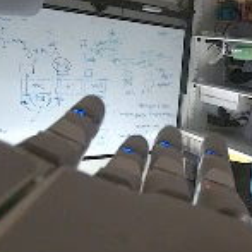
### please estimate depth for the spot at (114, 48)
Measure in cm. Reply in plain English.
The camera is separated from the spot at (114, 48) by 234.9 centimeters.

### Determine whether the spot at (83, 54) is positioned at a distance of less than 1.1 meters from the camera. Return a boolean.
false

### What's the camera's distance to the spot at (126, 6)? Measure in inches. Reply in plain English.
The range from the camera to the spot at (126, 6) is 93.1 inches.

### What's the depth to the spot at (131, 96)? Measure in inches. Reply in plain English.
Along the camera's viewing axis, the spot at (131, 96) is 96.1 inches out.

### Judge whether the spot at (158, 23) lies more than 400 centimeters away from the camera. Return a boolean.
false

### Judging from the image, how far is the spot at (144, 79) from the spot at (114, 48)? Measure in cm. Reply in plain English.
From the spot at (144, 79) to the spot at (114, 48) it is 26.4 centimeters.

